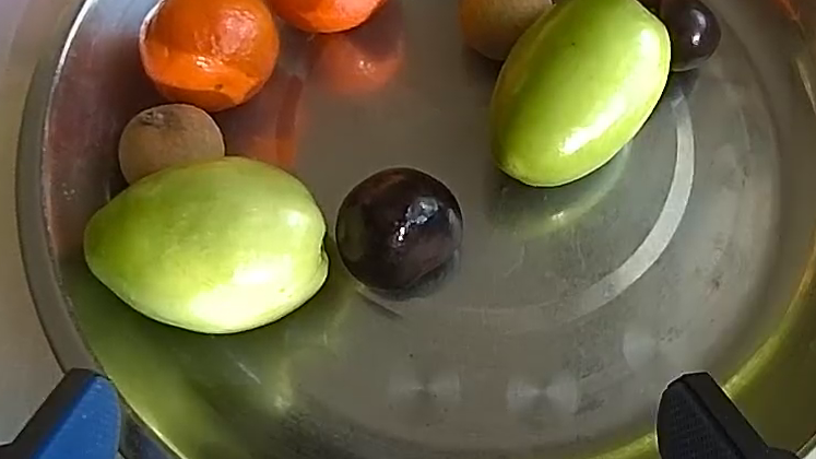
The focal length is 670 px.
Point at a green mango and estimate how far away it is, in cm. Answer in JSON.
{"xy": [586, 73], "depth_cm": 14.5}
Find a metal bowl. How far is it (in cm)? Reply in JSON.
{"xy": [446, 448], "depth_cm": 14.2}
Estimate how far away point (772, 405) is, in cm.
12.7
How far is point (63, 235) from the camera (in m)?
0.143
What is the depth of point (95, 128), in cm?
16.7
